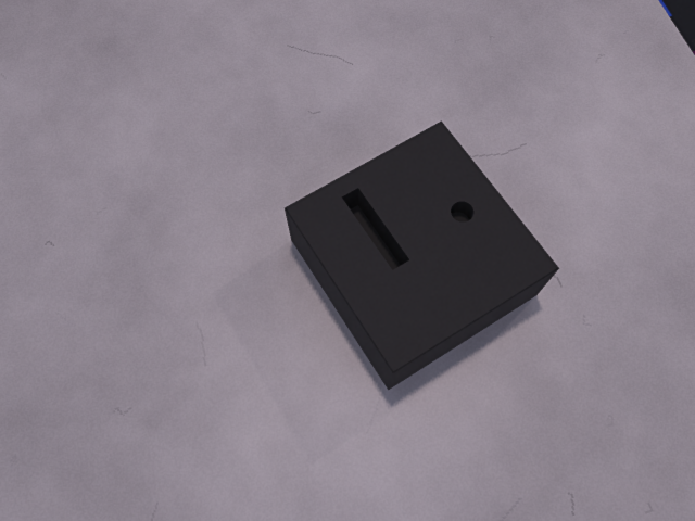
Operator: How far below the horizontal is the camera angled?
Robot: 68°
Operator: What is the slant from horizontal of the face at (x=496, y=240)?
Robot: 0°
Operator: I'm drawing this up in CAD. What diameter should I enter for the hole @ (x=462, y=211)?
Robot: 9 millimeters
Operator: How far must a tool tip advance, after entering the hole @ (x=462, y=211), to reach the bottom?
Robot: 9 millimeters
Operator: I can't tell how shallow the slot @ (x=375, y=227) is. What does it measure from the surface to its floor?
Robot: 15 millimeters
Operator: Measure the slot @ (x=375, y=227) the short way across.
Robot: 7 millimeters
